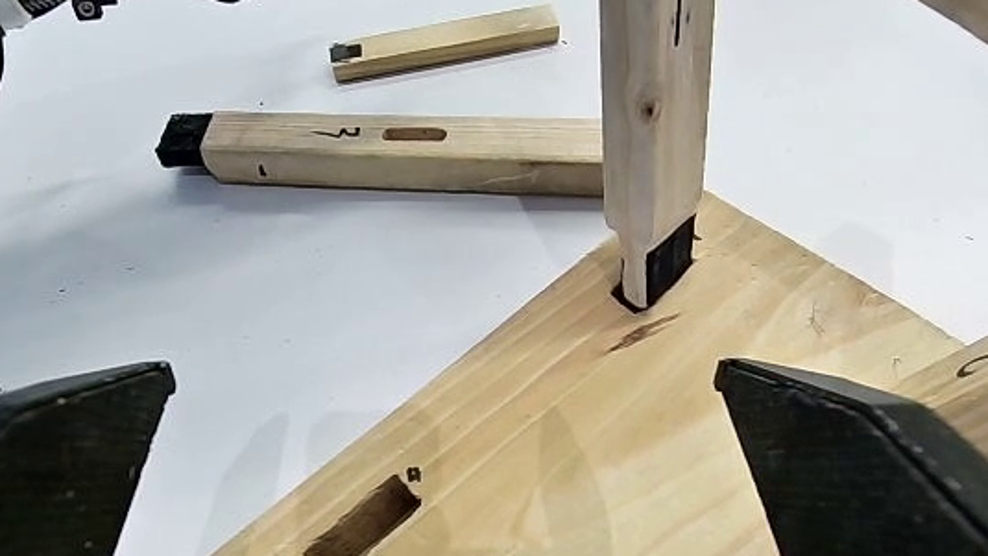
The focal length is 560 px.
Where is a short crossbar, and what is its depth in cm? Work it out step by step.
Location: (445, 45)
Edges: (332, 65), (559, 22)
Size in the image = √((559 − 332)² + (65 − 22)²) = 231 px
True size ≈ 13.4 cm
Distance from the camera = focal length × true size / size in the image = 560 × 13.4 / 231 = 32.5 cm
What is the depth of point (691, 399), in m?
0.184
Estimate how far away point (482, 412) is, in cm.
18.8
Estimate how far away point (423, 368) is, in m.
0.228
